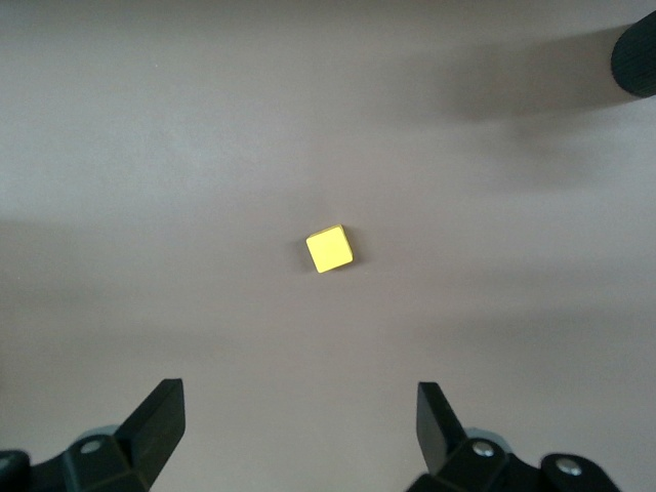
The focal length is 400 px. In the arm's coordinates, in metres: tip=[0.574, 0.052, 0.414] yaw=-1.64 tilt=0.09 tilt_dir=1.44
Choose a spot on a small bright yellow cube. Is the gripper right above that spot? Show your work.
Small bright yellow cube: pixel (329, 246)
Where the gripper would land: (344, 261)
Gap right in the picture ≈ -0.019 m
Gap up in the picture ≈ 0.021 m
Picture right, in the arm's axes = (cos(yaw), sin(yaw)) = (cos(-1.64), sin(-1.64)) = (-0.069, -0.998)
Picture up, in the arm's axes = (-sin(yaw), cos(yaw)) = (0.998, -0.069)
Move = gap right * picture right + gap up * picture up = -0.019 * (-0.069, -0.998) + 0.021 * (0.998, -0.069) = (0.022, 0.018) m
New position = tip + move = (0.574, 0.052) + (0.022, 0.018) = (0.596, 0.070) m
Distance to move = sqrt(0.022^2 + 0.018^2) = 0.028 m
Lined up (within 0.02 m)? 0.028 >= 0.02, so no
